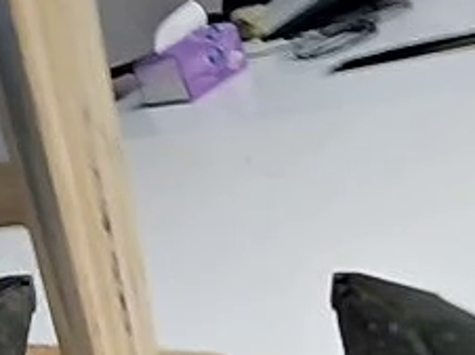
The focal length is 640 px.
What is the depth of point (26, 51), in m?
0.173
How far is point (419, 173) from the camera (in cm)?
40.2
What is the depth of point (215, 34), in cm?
79.5
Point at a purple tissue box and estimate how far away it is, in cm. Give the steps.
Location: (204, 59)
Edges: (143, 92), (240, 41)
Apparent size = √((240 - 143)² + (92 - 41)²) = 110 px
Physical size ≈ 13.8 cm
Depth = focal length · physical size / apparent size = 640 · 13.8 / 110 = 80.3 cm
